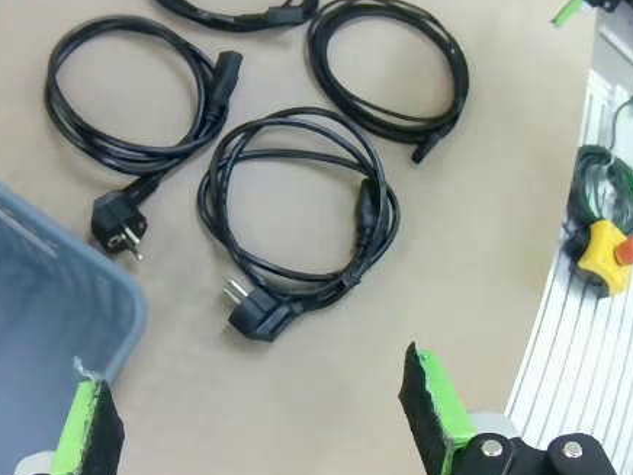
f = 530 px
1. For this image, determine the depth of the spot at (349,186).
Roughly 44.6 cm.
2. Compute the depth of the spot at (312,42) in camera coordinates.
Roughly 47.1 cm.
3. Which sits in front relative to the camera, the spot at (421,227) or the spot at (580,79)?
The spot at (421,227).
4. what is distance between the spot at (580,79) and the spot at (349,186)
Roughly 38.3 cm.
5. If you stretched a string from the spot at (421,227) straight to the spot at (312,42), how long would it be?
Roughly 19.7 cm.
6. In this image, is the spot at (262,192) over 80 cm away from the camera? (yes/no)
No.
